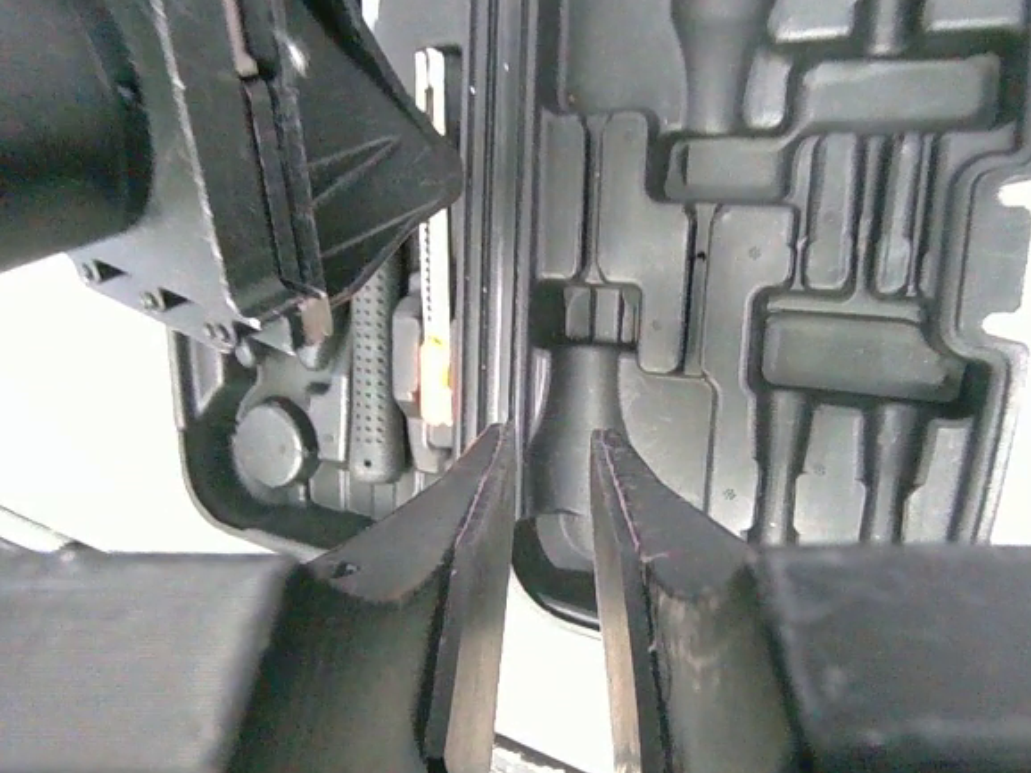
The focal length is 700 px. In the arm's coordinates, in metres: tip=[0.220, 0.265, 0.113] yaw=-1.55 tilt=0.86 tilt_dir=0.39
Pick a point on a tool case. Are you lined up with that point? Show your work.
Tool case: at (739, 247)
Spot straight below the gripper: (654, 392)
Gap right in the image ≈ 0.027 m
Gap up in the image ≈ 0.044 m
Image right, in the arm's axes = (cos(yaw), sin(yaw)) = (cos(-1.55), sin(-1.55)) = (0.021, -1.000)
Image up, in the arm's axes = (-sin(yaw), cos(yaw)) = (1.000, 0.021)
Move = gap right * image right + gap up * image up = 0.027 * (0.021, -1.000) + 0.044 * (1.000, 0.021) = (0.045, -0.026) m
Goal = tip + move = (0.220, 0.265) + (0.045, -0.026) = (0.265, 0.239) m
Distance to move = sqrt(0.045^2 + (-0.026)^2) = 0.052 m
Lined up (within 0.02 m)? 0.052 >= 0.02, so no
